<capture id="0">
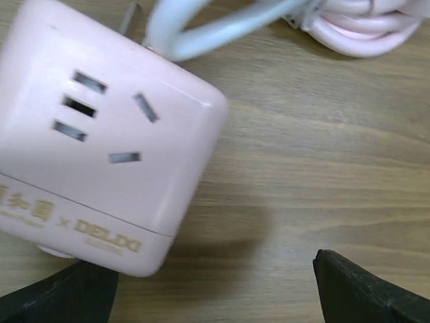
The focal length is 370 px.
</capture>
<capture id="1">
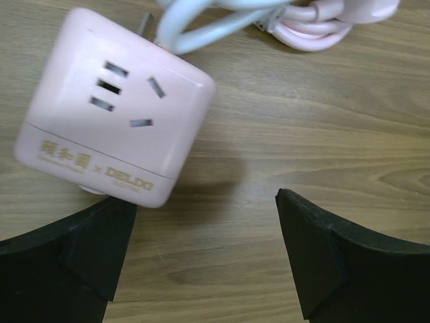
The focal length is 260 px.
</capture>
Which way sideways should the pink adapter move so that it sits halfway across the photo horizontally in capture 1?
Right.

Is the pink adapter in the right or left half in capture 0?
Left.

